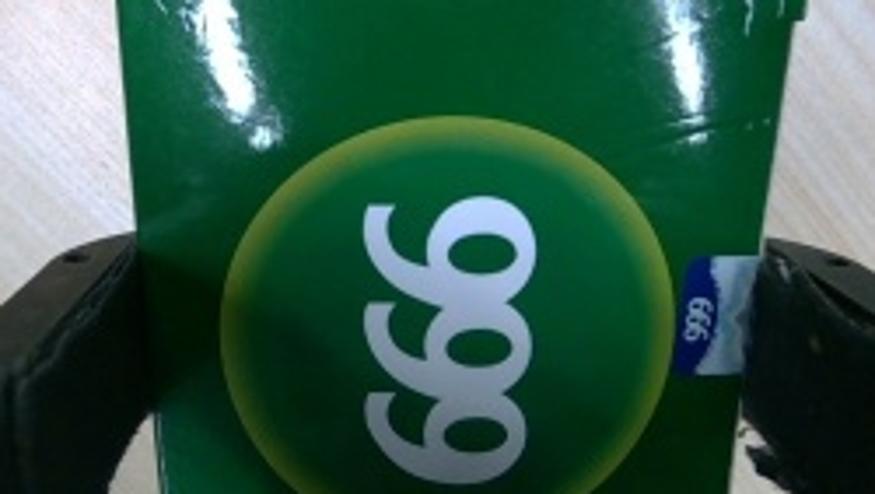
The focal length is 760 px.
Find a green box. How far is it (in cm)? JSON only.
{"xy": [453, 148], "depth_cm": 8.5}
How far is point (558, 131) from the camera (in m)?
0.084
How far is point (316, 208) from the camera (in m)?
0.087
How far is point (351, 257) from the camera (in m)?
0.088
